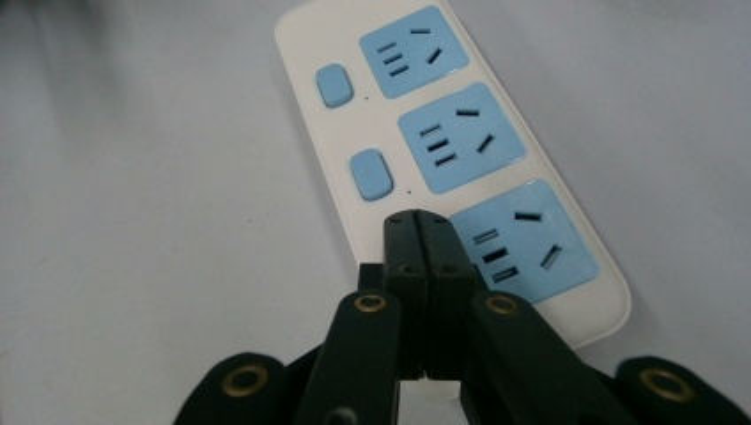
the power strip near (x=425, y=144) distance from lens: 13 centimeters
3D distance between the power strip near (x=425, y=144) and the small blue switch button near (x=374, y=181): 2 centimeters
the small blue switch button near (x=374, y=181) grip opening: 1 centimeter
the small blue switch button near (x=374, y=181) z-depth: 13 centimeters
